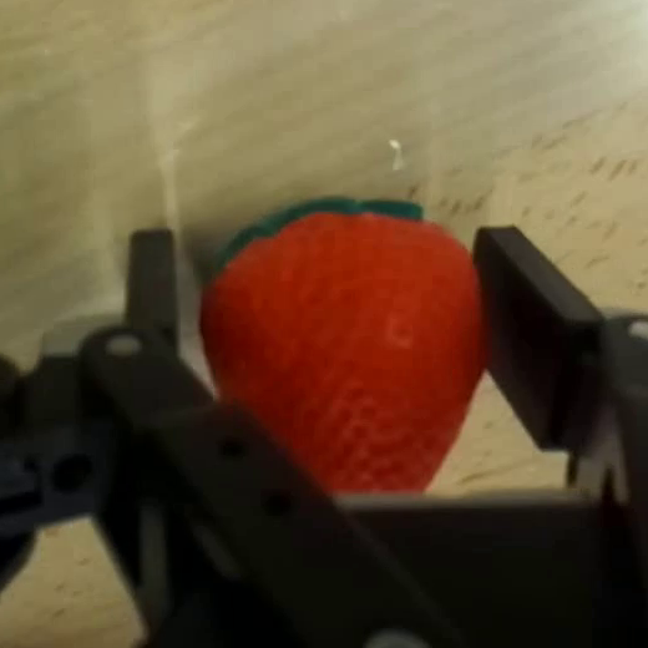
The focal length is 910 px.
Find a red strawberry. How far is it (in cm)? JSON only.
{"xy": [349, 359], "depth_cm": 13.2}
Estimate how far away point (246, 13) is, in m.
0.157
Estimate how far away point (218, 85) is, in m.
0.160
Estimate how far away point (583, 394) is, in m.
0.120
